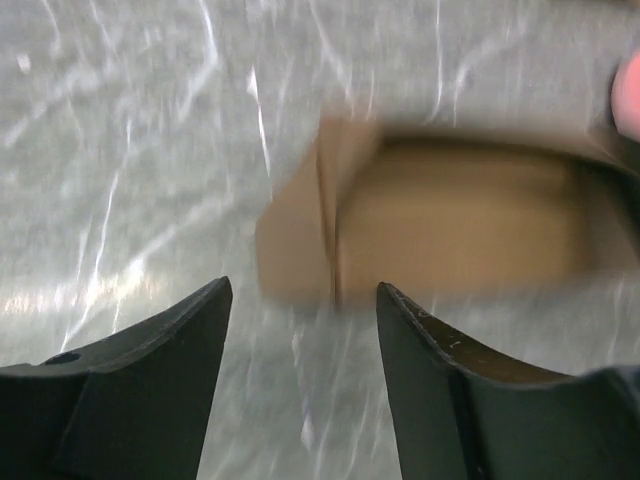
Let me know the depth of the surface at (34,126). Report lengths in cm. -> About 29.6 cm from the camera.
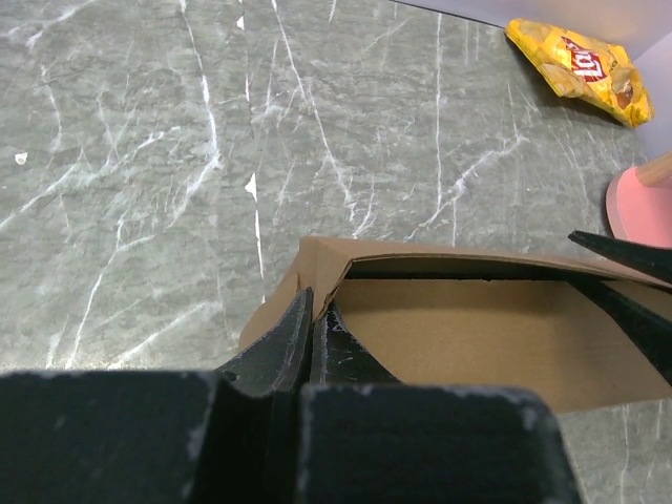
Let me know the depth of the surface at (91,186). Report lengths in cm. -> About 32.4 cm from the camera.
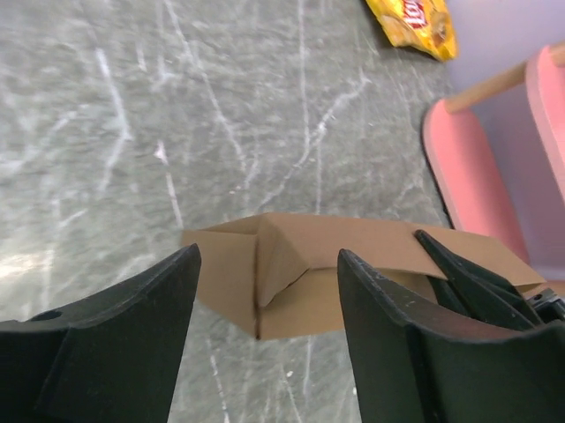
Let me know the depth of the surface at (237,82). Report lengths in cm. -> About 44.1 cm from the camera.
